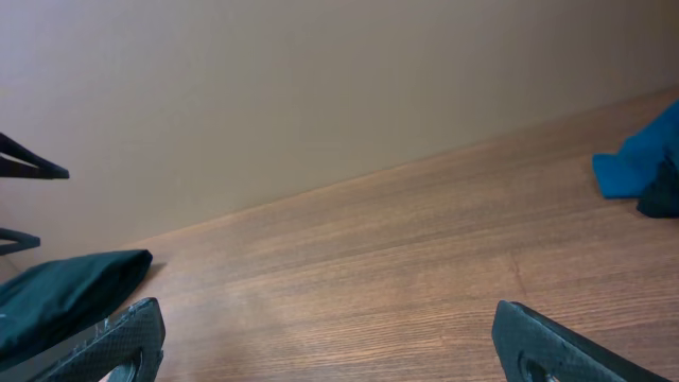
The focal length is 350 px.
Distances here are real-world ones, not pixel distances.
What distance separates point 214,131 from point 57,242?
1.771ft

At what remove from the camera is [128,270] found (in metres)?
0.57

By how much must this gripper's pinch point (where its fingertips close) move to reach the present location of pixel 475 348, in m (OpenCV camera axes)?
(0.111, 0.091, 0.177)

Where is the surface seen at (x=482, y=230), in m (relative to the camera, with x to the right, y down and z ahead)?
(0.166, 0.046, 0.389)

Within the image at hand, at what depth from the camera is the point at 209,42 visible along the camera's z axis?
1.809ft

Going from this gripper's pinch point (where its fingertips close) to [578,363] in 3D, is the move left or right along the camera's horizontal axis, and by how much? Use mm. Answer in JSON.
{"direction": "right", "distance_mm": 46}

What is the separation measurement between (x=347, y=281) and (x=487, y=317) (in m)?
0.16

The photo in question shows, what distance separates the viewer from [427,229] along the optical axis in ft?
1.40

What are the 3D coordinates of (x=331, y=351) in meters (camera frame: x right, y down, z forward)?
(-0.004, 0.151, 0.320)

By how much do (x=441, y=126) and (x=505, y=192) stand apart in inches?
7.26

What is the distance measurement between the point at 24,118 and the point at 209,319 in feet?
1.92

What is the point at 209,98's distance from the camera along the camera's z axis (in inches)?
23.55

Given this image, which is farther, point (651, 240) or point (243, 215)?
point (243, 215)

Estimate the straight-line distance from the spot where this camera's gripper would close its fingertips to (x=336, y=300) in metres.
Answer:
0.29

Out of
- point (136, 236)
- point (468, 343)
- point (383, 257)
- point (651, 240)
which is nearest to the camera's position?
point (468, 343)

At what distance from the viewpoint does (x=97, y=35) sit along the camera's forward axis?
1.856ft

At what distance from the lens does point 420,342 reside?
29.4 cm

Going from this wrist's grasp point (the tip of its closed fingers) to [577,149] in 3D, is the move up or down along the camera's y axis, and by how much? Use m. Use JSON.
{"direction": "up", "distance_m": 0.090}

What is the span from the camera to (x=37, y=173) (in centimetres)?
34.3

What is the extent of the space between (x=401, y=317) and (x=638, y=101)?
50.2 centimetres

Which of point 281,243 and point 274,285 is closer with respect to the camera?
point 274,285

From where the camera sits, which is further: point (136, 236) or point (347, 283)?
point (136, 236)

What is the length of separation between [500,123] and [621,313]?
14.73 inches

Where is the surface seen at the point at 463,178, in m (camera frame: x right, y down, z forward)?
(0.185, -0.016, 0.502)

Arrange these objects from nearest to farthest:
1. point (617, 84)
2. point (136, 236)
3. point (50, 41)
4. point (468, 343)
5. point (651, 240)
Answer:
1. point (468, 343)
2. point (651, 240)
3. point (617, 84)
4. point (50, 41)
5. point (136, 236)

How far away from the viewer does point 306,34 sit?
530 millimetres

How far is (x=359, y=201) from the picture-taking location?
0.56 metres
